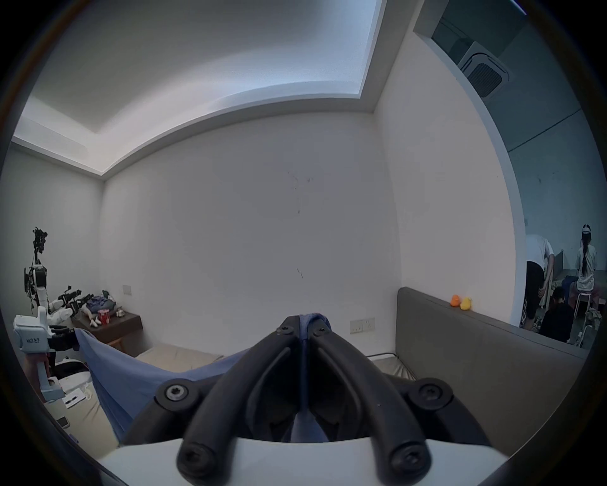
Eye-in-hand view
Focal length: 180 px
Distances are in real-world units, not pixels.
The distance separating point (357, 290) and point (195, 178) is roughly 143.3 centimetres.
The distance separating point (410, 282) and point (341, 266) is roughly 45.1 centimetres.
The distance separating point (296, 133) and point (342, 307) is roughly 125.7 centimetres.
